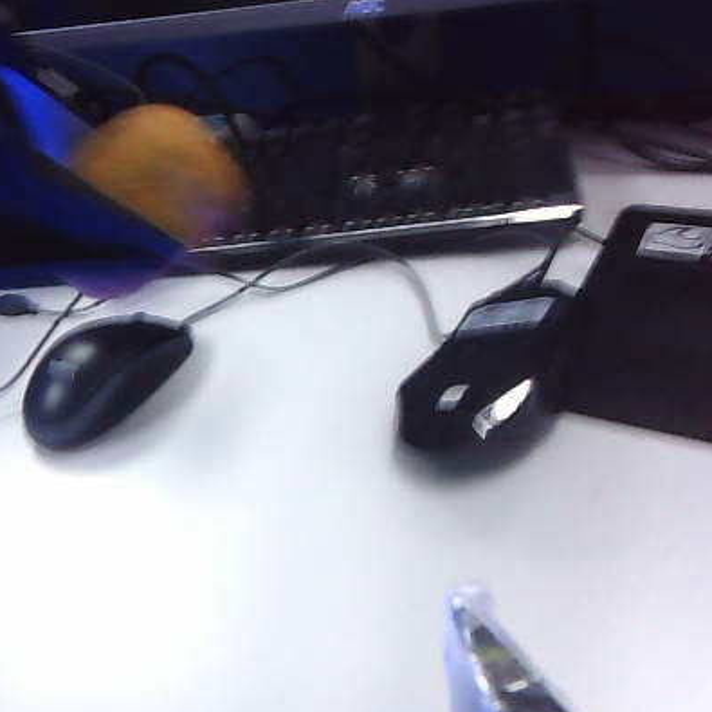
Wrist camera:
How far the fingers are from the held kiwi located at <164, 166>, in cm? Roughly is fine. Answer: 20
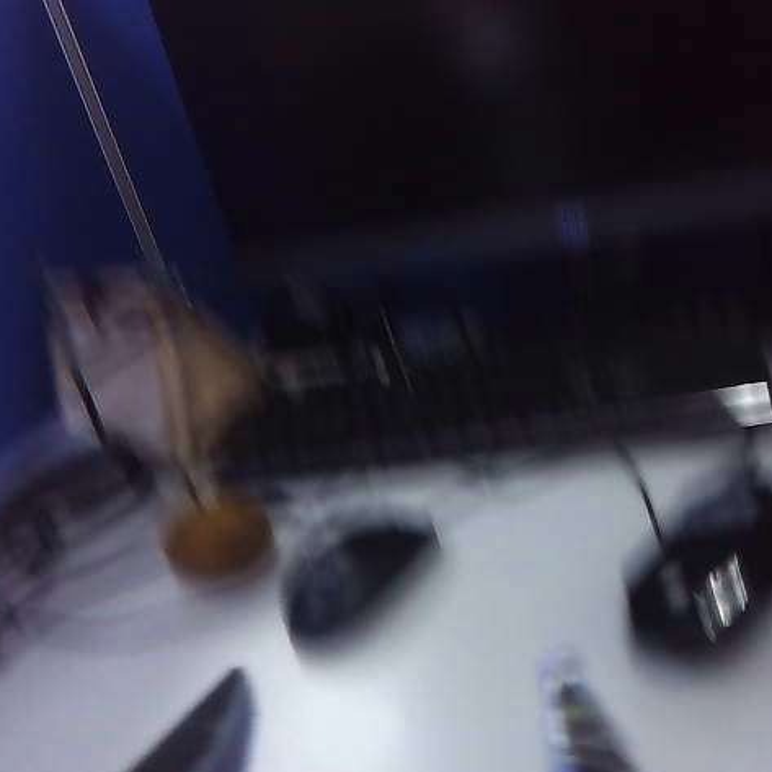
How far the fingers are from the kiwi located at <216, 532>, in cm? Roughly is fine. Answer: 41
